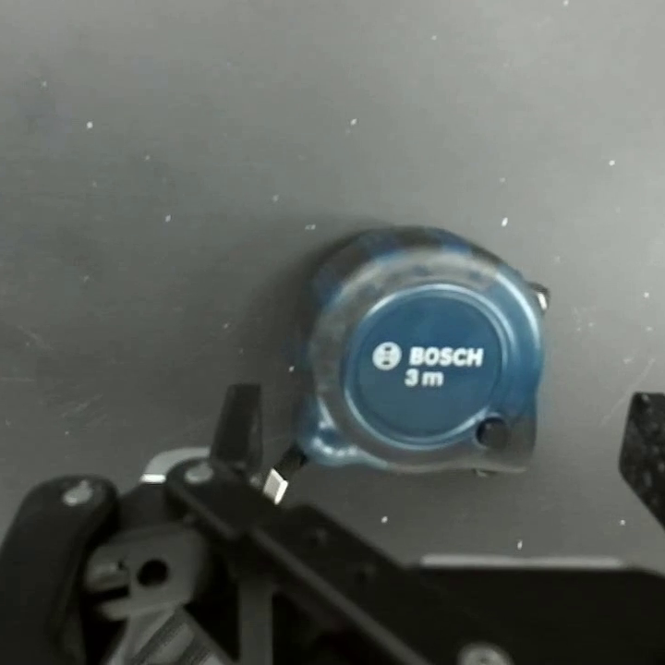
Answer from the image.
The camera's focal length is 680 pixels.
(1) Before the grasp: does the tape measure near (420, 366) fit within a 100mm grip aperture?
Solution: Yes.
